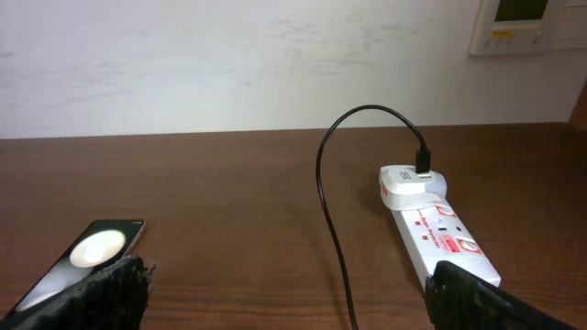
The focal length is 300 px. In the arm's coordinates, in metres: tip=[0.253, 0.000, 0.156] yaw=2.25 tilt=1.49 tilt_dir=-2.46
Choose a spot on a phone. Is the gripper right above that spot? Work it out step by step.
Phone: at (106, 239)
Where the gripper would land: below the picture
Gap right in the picture ≈ -0.225 m
Gap up in the picture ≈ 0.192 m
Picture right, in the arm's axes = (cos(yaw), sin(yaw)) = (cos(2.25), sin(2.25)) = (-0.628, 0.778)
Picture up, in the arm's axes = (-sin(yaw), cos(yaw)) = (-0.778, -0.628)
Move = gap right × picture right + gap up × picture up = -0.225 × (-0.628, 0.778) + 0.192 × (-0.778, -0.628) = (-0.008, -0.296) m
Goal = tip + move = (0.253, 0.000) + (-0.008, -0.296) = (0.245, -0.296) m
Length of the move = √((-0.008)² + (-0.296)²) = 0.296 m
Lined up (within 0.02 m)? 0.296 ≥ 0.02, so no
